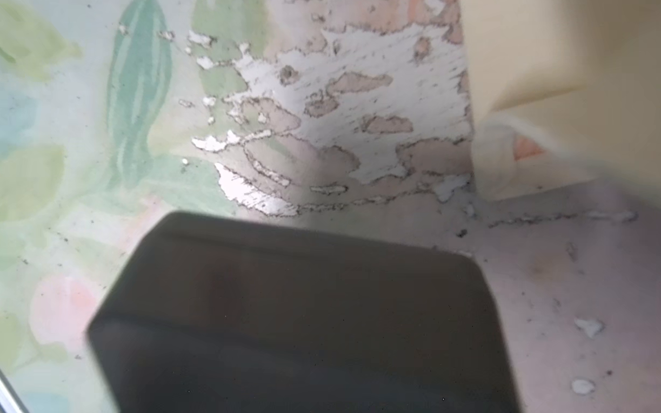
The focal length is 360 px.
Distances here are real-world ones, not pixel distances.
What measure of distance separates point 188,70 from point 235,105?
20mm

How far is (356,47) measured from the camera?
11.4 cm

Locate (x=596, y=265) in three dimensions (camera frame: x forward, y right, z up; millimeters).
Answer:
(132, 85, -18)

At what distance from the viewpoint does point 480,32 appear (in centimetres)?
11.1

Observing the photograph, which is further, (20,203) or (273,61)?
(20,203)

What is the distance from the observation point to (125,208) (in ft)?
0.45

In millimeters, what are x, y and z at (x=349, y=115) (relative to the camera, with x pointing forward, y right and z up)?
(121, 6, 28)

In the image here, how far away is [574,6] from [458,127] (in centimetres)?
4.0

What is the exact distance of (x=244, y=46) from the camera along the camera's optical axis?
116 millimetres

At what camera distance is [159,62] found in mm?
119

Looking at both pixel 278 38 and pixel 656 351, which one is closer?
pixel 278 38

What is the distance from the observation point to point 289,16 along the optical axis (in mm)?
113

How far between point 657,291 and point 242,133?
144 millimetres

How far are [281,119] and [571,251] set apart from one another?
0.10 m

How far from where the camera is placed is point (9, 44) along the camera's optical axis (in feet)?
0.39

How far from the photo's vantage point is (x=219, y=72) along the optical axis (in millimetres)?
119
